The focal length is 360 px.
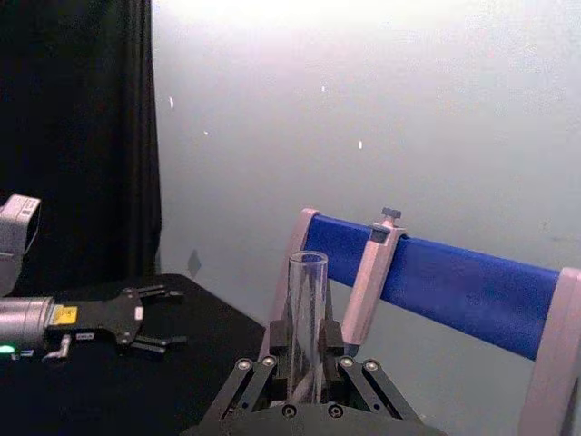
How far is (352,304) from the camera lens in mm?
345

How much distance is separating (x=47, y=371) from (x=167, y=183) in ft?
1.897

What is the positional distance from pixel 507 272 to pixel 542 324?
44mm

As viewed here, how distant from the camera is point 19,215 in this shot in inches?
12.31

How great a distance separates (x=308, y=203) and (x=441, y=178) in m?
0.231

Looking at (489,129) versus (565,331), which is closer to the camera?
(565,331)

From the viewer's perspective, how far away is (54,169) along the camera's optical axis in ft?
2.943

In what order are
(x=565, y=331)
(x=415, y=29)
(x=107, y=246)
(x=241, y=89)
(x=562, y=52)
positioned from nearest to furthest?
(x=565, y=331)
(x=562, y=52)
(x=415, y=29)
(x=241, y=89)
(x=107, y=246)

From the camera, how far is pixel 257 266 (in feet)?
2.375

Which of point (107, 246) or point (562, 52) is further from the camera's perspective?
point (107, 246)

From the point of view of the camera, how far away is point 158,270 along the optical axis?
109.0 cm

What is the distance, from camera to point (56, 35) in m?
0.846

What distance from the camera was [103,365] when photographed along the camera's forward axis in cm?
54.6

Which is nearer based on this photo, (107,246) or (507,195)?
(507,195)

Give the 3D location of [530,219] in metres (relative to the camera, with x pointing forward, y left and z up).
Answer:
(0.369, -0.252, -0.001)

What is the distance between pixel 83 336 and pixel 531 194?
511 mm

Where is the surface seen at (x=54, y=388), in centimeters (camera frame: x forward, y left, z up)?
(48.8, 32.3, -23.4)

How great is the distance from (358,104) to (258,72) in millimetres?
248

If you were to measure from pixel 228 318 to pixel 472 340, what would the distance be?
18.43 inches

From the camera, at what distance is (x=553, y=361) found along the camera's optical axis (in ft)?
0.813

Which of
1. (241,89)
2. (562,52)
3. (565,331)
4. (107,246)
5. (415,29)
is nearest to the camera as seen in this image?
(565,331)

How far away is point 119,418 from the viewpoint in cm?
44.4

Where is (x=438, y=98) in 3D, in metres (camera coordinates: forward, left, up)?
(0.431, -0.183, 0.145)
